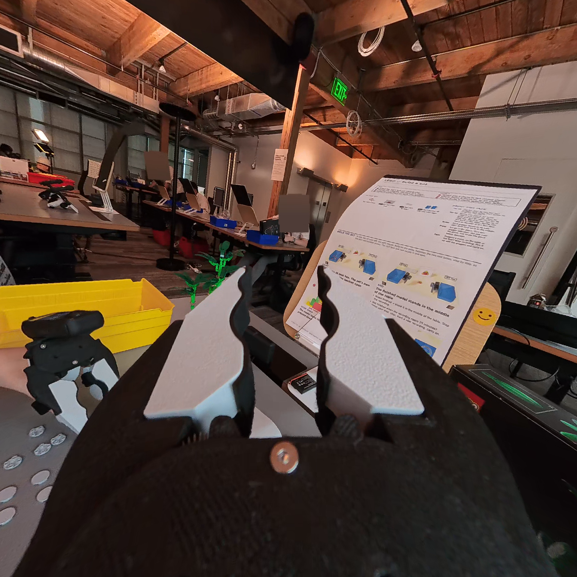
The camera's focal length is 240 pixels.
**What's the camera's distance to pixel (276, 300)?**
about 277.4 cm

**Is pixel (53, 455) or is pixel (517, 9) the farther one from the camera?**
pixel (517, 9)

**Compute the depth of pixel (446, 283) in camera coordinates.**
about 37.3 cm

**So which is further, pixel (33, 420) or pixel (410, 189)?**
pixel (410, 189)

**Need depth of pixel (294, 431) from the camera.**
about 44.4 cm

